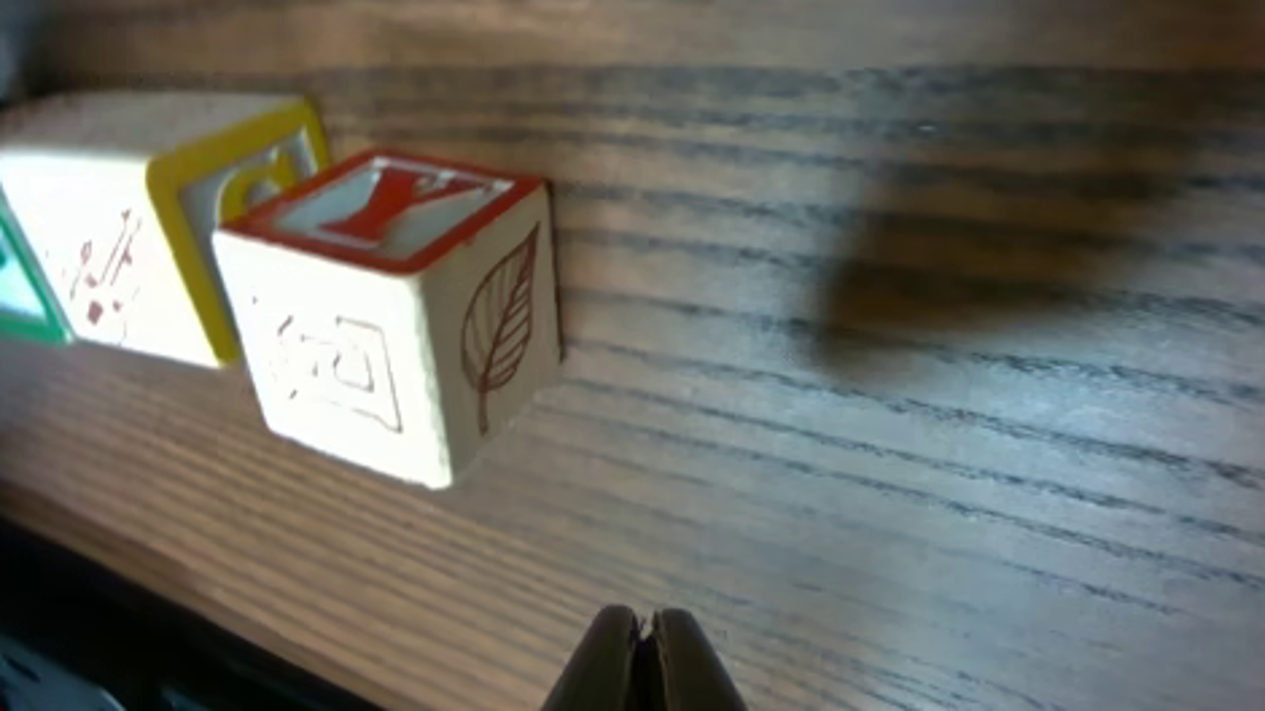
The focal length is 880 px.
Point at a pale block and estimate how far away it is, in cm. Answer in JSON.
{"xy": [388, 267], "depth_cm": 9.5}
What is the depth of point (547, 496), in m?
0.15
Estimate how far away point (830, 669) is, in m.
0.14
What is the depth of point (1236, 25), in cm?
7.5
